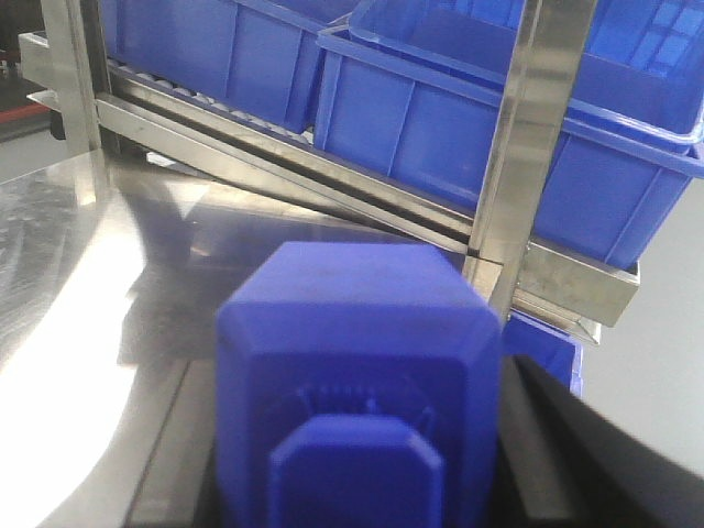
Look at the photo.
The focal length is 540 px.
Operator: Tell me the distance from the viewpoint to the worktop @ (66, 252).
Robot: 565 millimetres.
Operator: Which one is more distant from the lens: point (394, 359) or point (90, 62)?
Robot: Point (90, 62).
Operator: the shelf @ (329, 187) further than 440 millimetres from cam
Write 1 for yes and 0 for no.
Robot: 1
